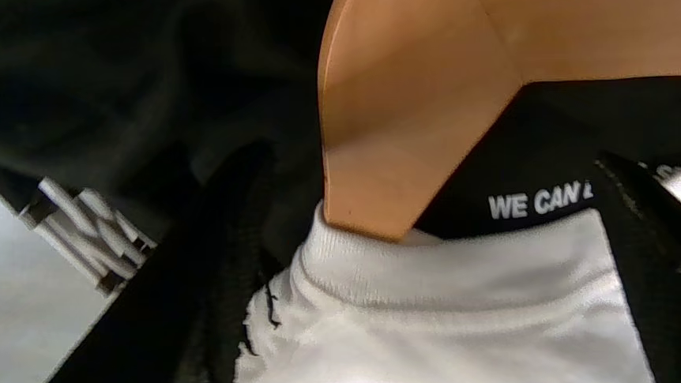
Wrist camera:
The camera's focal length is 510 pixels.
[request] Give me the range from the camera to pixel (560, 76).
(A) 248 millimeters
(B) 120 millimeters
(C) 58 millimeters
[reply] (B)
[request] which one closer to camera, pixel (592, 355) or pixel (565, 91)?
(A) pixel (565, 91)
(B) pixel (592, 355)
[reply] (A)
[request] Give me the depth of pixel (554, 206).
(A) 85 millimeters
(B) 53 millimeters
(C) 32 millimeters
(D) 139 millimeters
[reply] (D)
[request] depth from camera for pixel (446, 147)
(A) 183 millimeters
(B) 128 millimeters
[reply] (B)
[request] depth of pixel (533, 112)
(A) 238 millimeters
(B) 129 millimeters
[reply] (B)
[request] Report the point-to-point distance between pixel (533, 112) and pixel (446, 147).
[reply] 25 millimeters
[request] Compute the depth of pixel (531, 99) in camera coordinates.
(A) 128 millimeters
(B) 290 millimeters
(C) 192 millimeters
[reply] (A)
